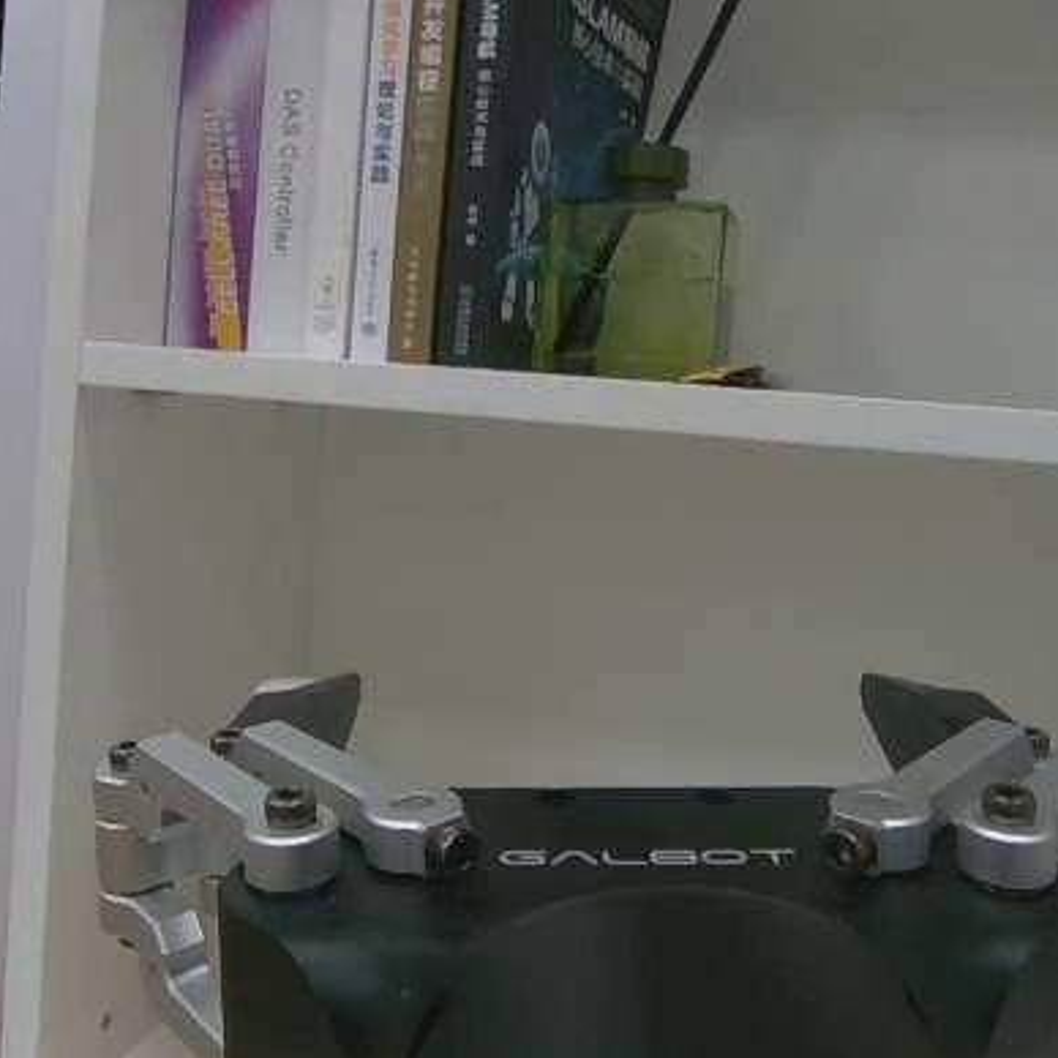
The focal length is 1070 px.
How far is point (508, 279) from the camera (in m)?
0.470
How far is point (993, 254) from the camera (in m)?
0.580
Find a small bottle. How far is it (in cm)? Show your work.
Pixel: (636, 263)
Edge pixels: (543, 254), (728, 265)
Apparent size = √((728 − 543)² + (265 − 254)²) = 185 px
True size ≈ 8.7 cm
Distance from the camera = focal length × true size ÷ apparent size = 1070 × 8.7 ÷ 185 = 50.3 cm
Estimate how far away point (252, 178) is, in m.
0.485
